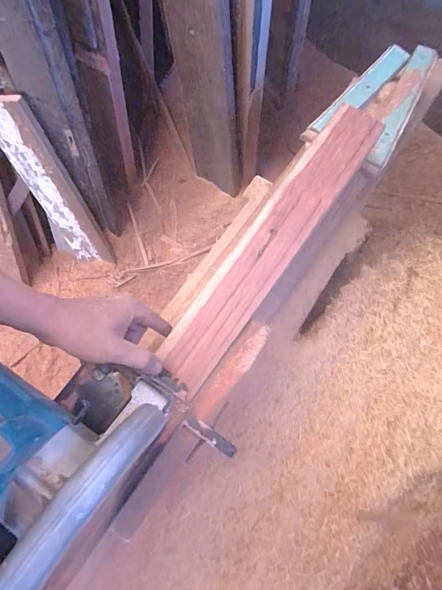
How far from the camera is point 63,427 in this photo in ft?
1.121

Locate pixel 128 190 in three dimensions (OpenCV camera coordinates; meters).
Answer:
(-0.331, -0.373, 1.328)

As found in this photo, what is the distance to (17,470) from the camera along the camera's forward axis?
307 mm

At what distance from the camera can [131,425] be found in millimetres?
323

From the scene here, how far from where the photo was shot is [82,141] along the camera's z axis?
0.926 m

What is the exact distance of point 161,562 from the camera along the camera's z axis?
0.513 metres

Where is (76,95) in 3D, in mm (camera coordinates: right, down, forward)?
(-318, -440, 816)

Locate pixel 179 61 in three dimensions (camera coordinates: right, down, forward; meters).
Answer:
(-0.097, -0.548, 0.873)

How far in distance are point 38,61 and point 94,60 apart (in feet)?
0.706

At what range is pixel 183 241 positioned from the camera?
1318mm

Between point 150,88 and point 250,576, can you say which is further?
point 150,88

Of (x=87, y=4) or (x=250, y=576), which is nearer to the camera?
(x=250, y=576)

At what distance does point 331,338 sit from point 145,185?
0.942 meters

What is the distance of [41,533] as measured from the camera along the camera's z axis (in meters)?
0.259

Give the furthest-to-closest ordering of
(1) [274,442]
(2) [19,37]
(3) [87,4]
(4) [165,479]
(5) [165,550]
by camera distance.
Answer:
(3) [87,4]
(2) [19,37]
(1) [274,442]
(5) [165,550]
(4) [165,479]

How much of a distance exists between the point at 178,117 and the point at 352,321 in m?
1.006

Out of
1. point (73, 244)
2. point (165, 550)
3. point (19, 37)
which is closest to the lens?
point (165, 550)

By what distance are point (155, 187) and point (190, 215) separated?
17.0 cm

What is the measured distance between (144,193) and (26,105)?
0.517 metres

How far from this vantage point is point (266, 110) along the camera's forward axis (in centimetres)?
127.9

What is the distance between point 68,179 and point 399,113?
81.1 centimetres

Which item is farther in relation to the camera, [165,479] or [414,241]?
[414,241]

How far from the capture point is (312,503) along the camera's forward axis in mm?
569
